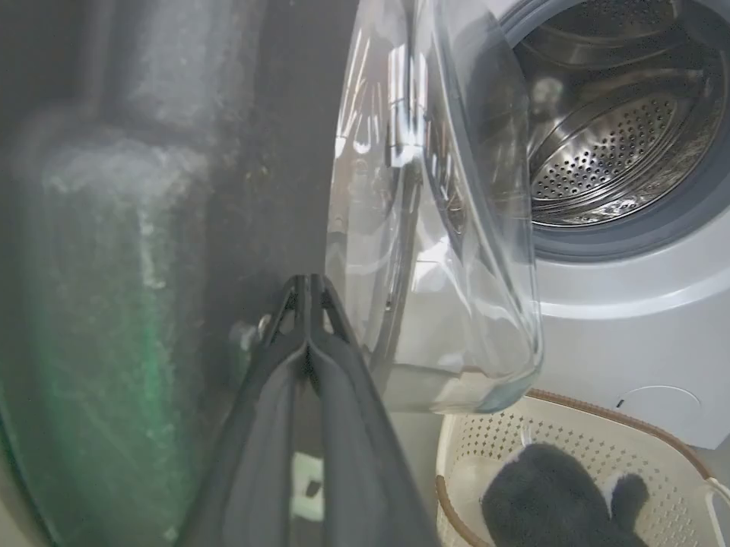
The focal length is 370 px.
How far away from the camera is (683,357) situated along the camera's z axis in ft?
1.80

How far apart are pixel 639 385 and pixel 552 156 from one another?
0.36m

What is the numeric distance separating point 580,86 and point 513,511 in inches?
19.86

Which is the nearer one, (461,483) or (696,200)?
(696,200)

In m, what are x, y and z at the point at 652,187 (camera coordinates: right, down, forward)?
(0.346, -0.105, 0.481)

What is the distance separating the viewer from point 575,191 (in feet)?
1.68

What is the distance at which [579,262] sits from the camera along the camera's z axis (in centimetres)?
53.2

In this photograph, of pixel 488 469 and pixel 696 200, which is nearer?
pixel 696 200

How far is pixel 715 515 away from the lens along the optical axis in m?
0.42

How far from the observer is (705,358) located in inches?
21.26

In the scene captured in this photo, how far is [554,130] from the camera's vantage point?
48.8 centimetres

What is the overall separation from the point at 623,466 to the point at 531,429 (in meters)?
0.11

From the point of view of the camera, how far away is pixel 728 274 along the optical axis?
1.601 ft

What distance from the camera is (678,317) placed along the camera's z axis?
0.52m

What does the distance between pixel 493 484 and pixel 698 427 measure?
36.2 cm

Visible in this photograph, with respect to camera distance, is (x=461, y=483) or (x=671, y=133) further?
(x=461, y=483)

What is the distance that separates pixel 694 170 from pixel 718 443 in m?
0.44

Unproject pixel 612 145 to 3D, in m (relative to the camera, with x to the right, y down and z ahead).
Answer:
(0.299, -0.156, 0.479)

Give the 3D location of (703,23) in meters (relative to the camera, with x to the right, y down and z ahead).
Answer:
(0.338, -0.249, 0.381)

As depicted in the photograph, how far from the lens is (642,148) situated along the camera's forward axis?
46.9 centimetres

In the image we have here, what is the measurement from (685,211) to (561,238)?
0.437 ft
